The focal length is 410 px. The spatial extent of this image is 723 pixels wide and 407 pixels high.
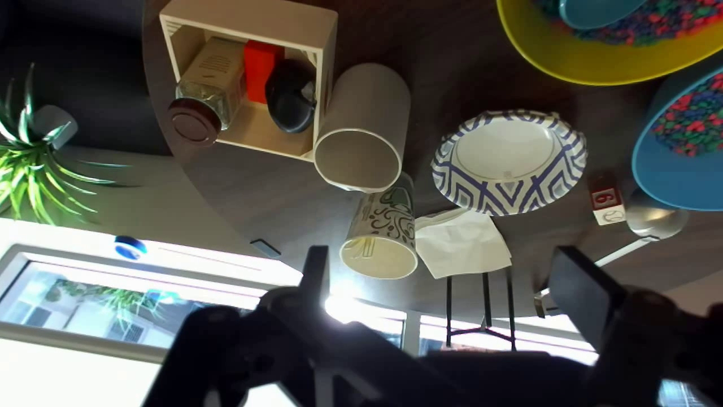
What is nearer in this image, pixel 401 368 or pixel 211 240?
pixel 401 368

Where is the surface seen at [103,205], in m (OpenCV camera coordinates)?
(-0.724, -0.003, 1.149)

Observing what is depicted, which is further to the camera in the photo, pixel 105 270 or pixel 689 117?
pixel 105 270

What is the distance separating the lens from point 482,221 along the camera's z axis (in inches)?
21.88

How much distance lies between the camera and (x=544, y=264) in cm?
62.5

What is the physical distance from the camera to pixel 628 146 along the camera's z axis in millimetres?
430

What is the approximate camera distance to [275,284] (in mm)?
1248

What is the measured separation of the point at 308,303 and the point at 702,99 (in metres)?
0.41

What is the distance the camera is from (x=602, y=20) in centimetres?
29.3

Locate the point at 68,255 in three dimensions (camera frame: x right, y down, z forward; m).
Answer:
(-0.906, 0.150, 1.266)

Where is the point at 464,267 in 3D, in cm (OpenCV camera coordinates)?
(15.3, 9.4, 63.7)

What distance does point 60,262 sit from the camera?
1.30m

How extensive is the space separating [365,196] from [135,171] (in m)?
0.99

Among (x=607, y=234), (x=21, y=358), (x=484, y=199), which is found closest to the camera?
(x=484, y=199)

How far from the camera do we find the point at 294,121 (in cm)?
37.7

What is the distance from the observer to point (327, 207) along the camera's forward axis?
58.7 centimetres

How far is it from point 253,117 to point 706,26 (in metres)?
0.38

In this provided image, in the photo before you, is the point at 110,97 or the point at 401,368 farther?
the point at 110,97

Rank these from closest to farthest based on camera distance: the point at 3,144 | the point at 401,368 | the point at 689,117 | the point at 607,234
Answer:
the point at 401,368 < the point at 689,117 < the point at 607,234 < the point at 3,144

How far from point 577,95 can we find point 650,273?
1.149ft

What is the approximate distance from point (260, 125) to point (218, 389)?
1.238 feet

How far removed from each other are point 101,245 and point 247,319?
4.260 feet

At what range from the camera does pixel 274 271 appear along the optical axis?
1.17m
